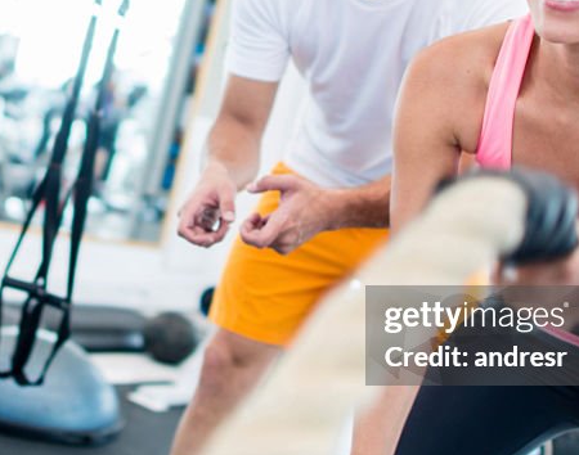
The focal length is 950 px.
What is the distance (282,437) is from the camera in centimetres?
39

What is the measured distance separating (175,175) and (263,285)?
3266 mm

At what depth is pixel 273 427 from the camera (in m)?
0.39

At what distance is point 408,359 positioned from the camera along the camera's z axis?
1.42m

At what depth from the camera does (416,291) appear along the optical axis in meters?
0.68

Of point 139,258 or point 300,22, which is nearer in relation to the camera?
point 300,22

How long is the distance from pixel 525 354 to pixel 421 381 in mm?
168

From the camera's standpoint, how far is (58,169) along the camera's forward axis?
1.97 meters

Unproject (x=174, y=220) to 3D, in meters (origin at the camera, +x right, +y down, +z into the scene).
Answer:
(-0.65, -0.04, 5.35)

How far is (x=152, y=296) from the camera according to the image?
5270 mm

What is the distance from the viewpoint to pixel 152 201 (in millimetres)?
5424

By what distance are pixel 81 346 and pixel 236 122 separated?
7.86 ft

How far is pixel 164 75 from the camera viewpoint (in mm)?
5458

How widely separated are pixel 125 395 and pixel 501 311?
2688mm

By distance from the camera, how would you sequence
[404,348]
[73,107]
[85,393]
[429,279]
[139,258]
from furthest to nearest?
1. [139,258]
2. [85,393]
3. [73,107]
4. [404,348]
5. [429,279]

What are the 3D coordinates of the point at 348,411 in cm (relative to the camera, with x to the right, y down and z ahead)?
(2, 8, 41)

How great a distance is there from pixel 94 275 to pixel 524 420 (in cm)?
379

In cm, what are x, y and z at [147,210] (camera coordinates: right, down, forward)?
(-82, -10, 543)

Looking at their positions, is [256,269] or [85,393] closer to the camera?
[256,269]

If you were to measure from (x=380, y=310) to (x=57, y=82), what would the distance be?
5690 millimetres

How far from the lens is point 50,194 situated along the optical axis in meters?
1.96

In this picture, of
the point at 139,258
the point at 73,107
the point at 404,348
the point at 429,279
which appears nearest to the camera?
the point at 429,279
